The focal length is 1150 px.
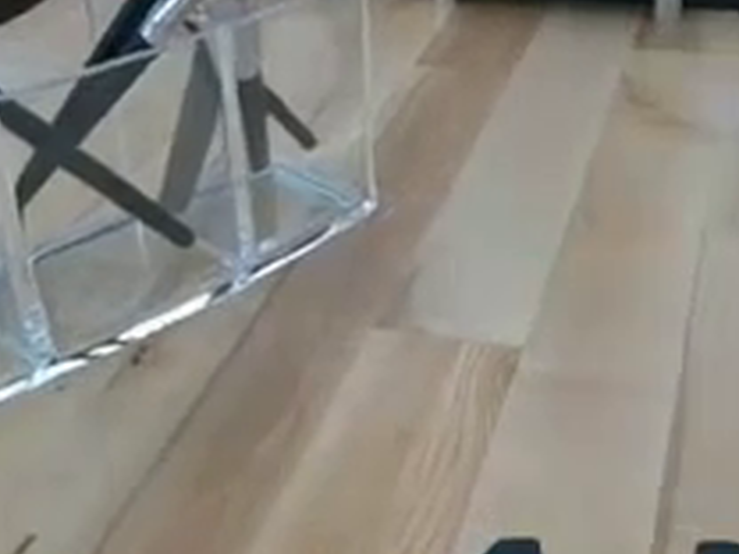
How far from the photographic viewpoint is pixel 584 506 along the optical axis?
0.880ft

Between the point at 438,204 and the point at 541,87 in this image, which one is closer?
the point at 438,204

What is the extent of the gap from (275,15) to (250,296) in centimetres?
8.2

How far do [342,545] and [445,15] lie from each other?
0.360m

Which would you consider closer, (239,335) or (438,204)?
(239,335)

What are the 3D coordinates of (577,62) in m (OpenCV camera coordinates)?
(0.092, -0.093, 0.509)

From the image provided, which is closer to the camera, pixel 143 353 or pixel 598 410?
pixel 598 410

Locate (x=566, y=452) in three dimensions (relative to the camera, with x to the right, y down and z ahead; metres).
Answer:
(0.050, 0.044, 0.286)

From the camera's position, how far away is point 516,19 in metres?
0.560

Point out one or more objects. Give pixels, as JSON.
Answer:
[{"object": "clear tray", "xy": [15, 211]}]

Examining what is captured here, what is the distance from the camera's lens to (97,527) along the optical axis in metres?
0.276

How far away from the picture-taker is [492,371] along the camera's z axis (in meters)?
0.318

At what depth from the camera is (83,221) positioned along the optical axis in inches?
13.37

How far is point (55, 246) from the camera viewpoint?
1.119 feet

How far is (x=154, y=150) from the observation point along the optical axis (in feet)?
1.101

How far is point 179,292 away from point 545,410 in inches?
4.91

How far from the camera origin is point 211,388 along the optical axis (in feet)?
1.047

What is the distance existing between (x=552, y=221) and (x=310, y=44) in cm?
9.8
